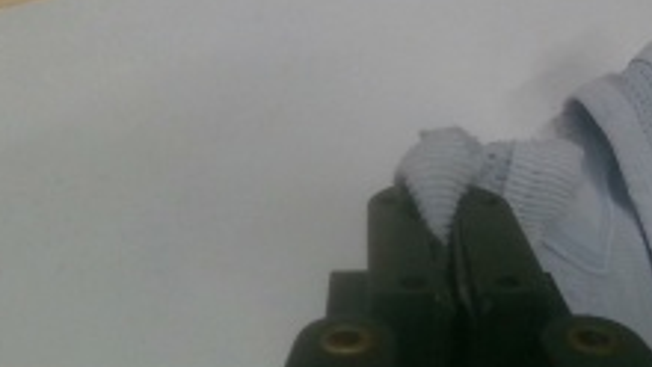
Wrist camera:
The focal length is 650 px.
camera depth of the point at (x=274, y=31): 245 mm
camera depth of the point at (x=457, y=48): 261 mm
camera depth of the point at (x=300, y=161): 226 mm
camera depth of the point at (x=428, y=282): 83 mm
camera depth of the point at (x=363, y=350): 71 mm
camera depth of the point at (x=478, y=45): 263 mm
